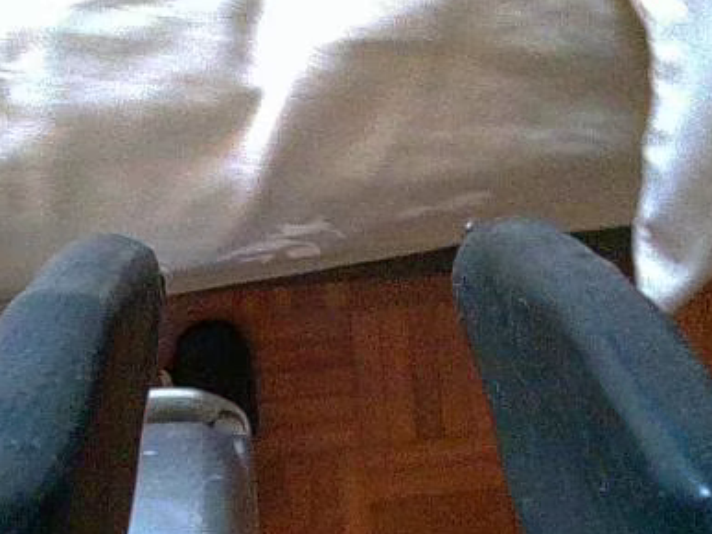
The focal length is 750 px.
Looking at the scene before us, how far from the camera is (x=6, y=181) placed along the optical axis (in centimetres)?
22.6

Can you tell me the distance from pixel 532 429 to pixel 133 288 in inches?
1.82

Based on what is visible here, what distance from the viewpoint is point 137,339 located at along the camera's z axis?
81mm

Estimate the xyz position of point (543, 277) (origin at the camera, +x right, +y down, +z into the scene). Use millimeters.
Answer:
(19, 1, 78)

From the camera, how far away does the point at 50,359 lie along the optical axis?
0.063 metres

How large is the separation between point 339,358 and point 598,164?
0.431 metres

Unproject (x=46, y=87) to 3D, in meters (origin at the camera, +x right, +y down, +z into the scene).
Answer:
(-0.090, -0.052, 0.211)

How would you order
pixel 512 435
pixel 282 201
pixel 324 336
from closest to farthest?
pixel 512 435 → pixel 282 201 → pixel 324 336

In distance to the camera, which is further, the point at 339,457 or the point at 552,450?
the point at 339,457

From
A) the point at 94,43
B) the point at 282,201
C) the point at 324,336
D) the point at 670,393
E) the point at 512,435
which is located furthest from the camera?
the point at 324,336

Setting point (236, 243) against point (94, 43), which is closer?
point (94, 43)

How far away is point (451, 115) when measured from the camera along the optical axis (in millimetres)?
246

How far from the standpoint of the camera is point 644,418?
60 mm

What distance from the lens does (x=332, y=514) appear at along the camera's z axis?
68.0 centimetres

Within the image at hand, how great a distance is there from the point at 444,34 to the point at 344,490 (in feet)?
1.749

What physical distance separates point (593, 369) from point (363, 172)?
0.639ft

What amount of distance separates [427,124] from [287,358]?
17.61 inches

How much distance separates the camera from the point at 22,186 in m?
0.230

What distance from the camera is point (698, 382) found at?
0.064 m

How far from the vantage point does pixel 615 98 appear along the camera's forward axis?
251 millimetres

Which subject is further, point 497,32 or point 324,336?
point 324,336

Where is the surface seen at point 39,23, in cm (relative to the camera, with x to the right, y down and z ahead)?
(-8.9, -6.8, 20.5)

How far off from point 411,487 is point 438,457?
0.125 feet
